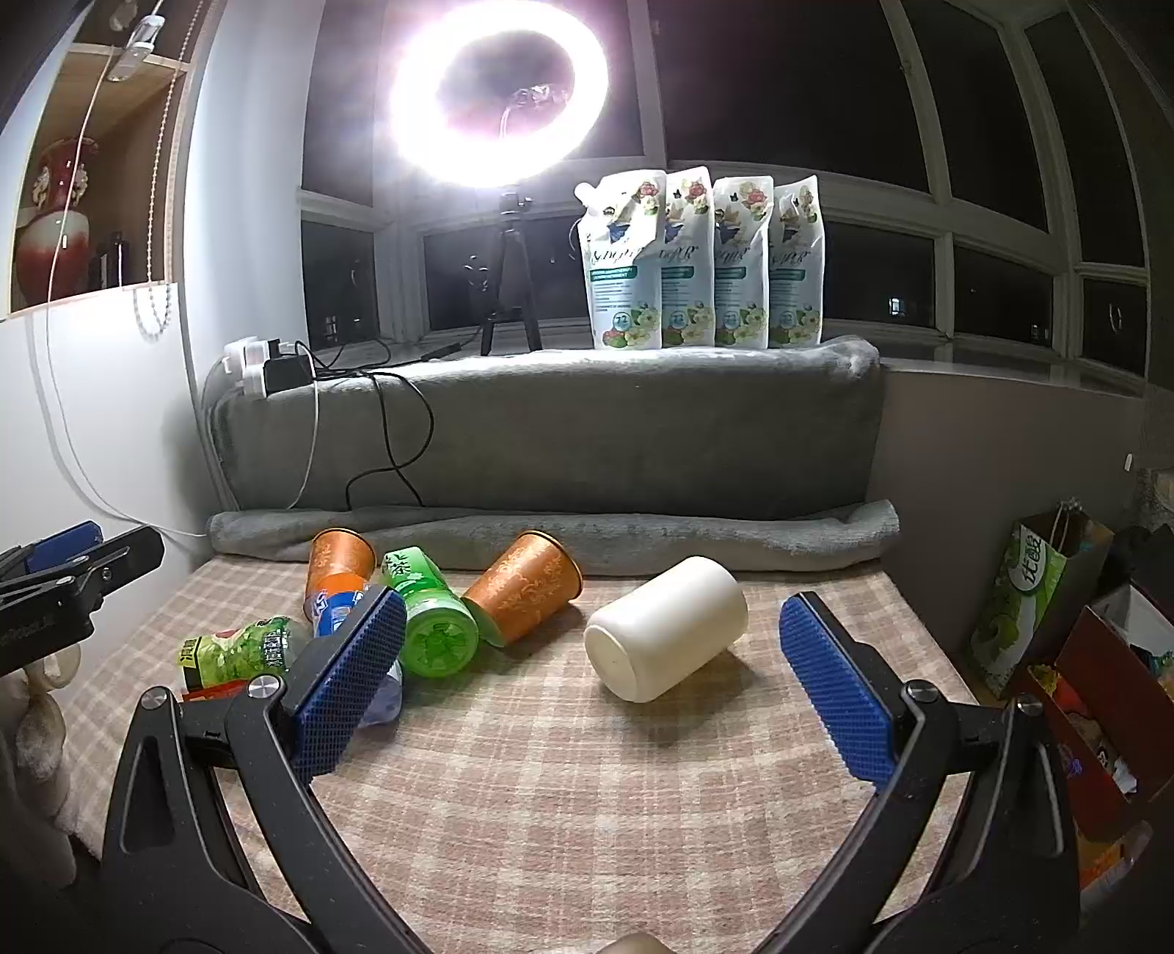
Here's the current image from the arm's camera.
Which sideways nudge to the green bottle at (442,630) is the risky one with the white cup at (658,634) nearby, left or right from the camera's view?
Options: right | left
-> right
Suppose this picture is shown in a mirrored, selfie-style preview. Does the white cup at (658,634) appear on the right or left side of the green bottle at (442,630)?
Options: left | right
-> left
